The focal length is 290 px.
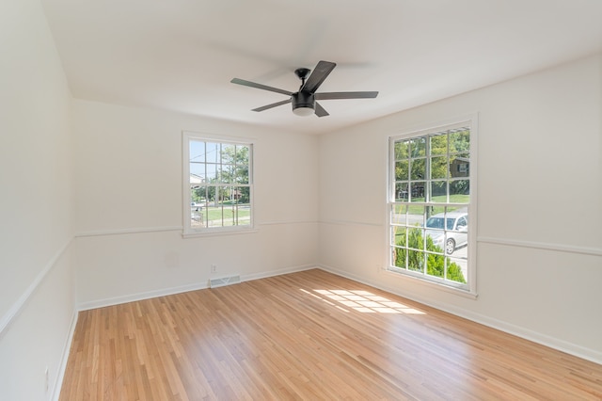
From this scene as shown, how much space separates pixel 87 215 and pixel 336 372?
3.50 m

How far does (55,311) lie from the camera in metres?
2.16

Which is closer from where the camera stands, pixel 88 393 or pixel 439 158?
pixel 88 393

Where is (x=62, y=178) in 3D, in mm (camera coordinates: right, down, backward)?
(-2230, -207, -2678)

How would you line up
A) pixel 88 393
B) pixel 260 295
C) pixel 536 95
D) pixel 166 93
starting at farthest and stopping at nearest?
pixel 260 295
pixel 166 93
pixel 536 95
pixel 88 393

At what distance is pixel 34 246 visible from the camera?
160cm

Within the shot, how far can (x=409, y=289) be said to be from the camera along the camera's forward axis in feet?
13.1

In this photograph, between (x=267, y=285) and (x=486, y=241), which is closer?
(x=486, y=241)

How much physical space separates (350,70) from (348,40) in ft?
1.71

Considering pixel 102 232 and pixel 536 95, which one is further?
pixel 102 232

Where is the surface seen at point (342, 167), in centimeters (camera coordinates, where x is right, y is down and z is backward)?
(75, -60, -516)

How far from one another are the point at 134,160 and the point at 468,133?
4.33m

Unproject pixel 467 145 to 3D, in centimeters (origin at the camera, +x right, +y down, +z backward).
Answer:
(198, -65, -340)

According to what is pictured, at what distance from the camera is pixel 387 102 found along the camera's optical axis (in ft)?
12.0

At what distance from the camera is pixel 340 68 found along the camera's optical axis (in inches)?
106

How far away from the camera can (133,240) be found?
13.0 feet

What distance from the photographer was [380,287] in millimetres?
4414

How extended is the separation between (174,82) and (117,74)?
52 centimetres

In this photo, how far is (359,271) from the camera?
4824 millimetres

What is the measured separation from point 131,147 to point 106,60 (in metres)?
1.59

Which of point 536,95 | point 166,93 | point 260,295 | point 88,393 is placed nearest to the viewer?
point 88,393

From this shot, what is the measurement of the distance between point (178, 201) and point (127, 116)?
4.38 ft

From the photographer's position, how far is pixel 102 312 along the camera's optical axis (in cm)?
357
